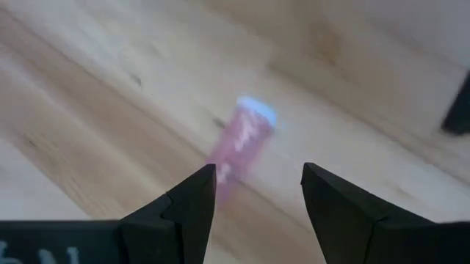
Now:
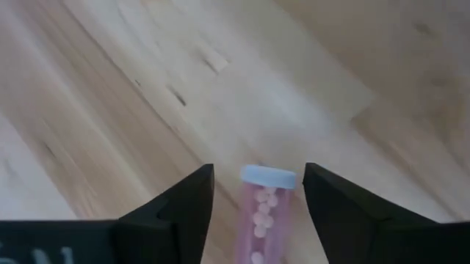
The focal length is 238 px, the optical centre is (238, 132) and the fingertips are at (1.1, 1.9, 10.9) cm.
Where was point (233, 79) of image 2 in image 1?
[174, 57]
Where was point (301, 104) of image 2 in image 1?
[227, 62]
